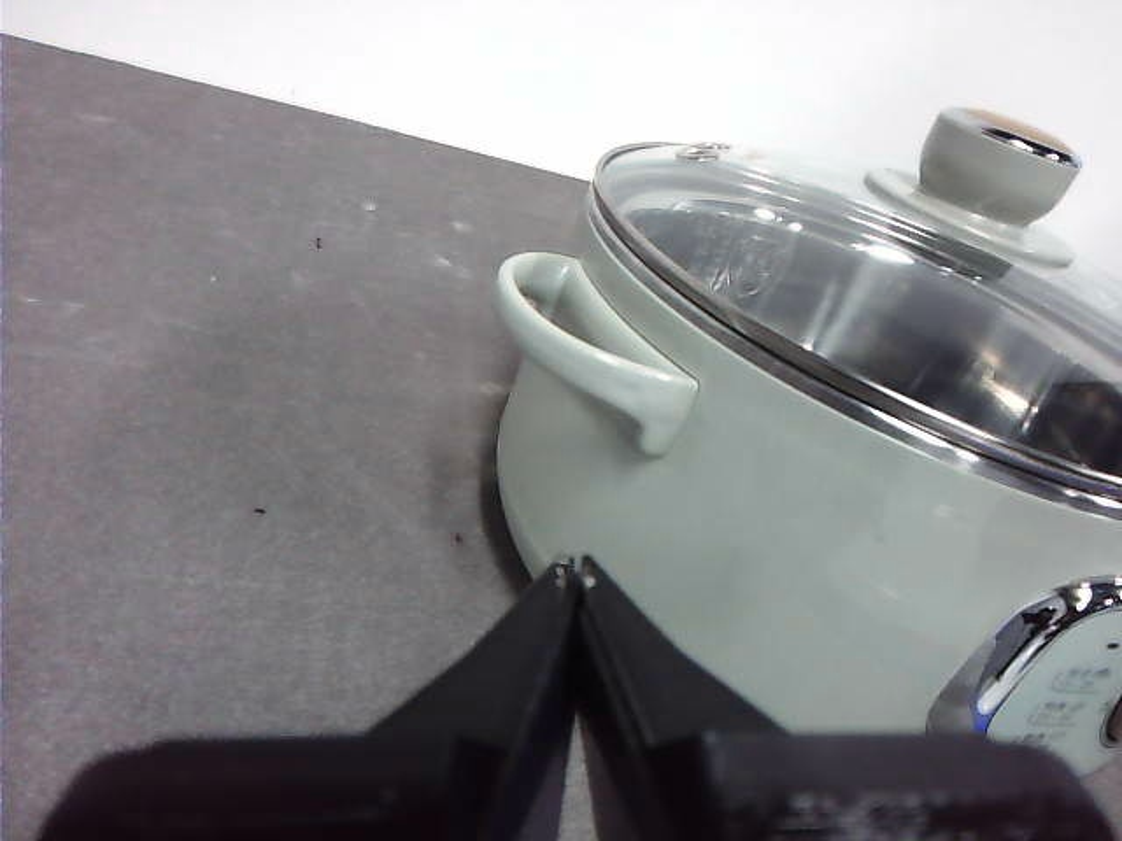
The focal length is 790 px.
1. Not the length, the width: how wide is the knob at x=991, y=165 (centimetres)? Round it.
About 4 centimetres
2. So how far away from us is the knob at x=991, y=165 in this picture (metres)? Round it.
About 0.29 metres
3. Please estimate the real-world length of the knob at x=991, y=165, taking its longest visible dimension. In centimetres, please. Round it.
About 5 centimetres
